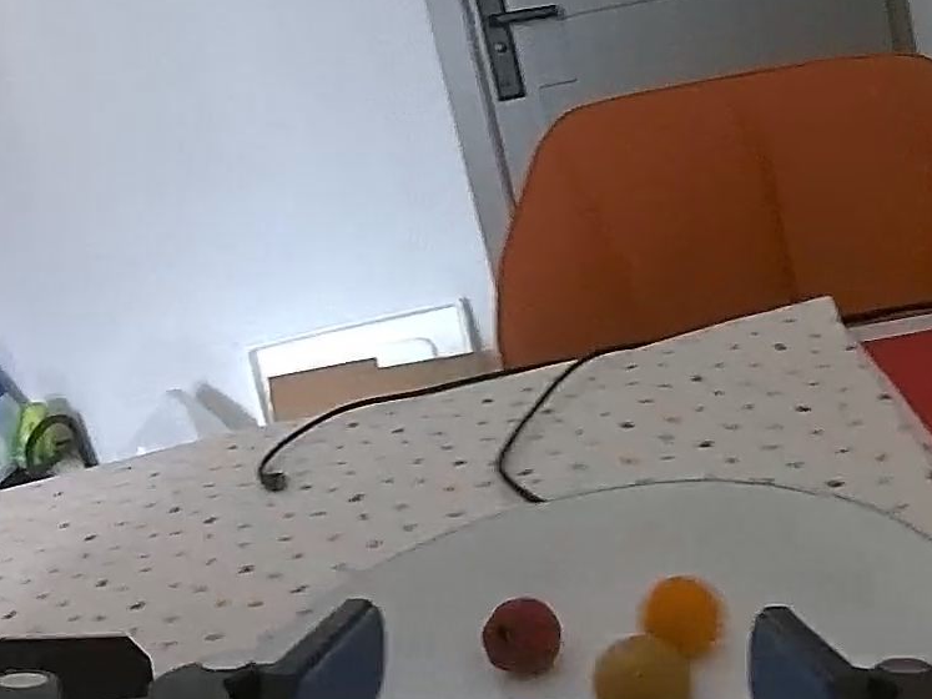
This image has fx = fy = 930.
Which word wrongly describes where the red fruit at (524, 634) is relative to the small orange fruit at (684, 612), left or right? Answer: right
To carry something from the small orange fruit at (684, 612) over to the red fruit at (524, 634), which direction in the camera image does the arm travel, left or right? Answer: left
